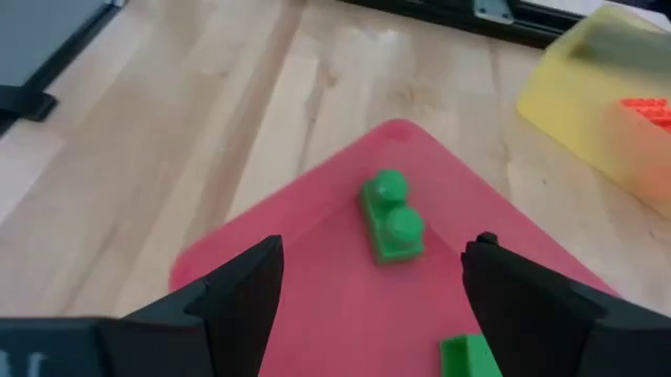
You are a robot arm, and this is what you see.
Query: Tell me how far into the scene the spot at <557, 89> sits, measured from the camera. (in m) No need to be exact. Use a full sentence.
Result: Measured from the camera, the spot at <557, 89> is 0.32 m away.
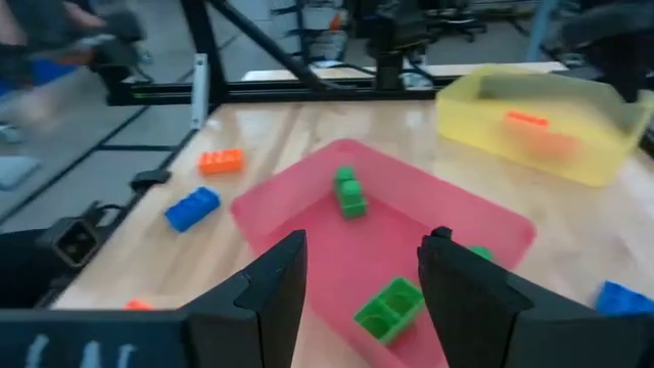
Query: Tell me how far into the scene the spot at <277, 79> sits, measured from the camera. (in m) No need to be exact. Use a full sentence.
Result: Measured from the camera, the spot at <277, 79> is 0.74 m away.
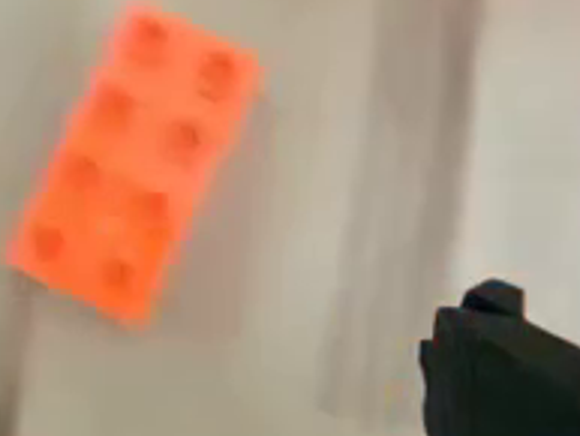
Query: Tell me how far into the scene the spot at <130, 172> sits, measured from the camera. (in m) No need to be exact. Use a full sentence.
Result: Measured from the camera, the spot at <130, 172> is 0.21 m away.
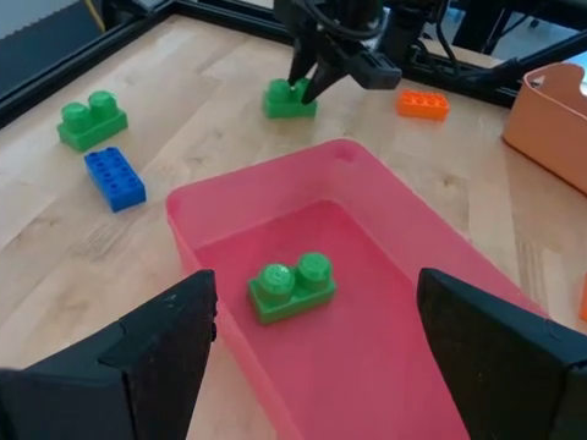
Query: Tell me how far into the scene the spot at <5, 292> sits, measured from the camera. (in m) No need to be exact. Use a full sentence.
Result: Measured from the camera, the spot at <5, 292> is 0.28 m away.
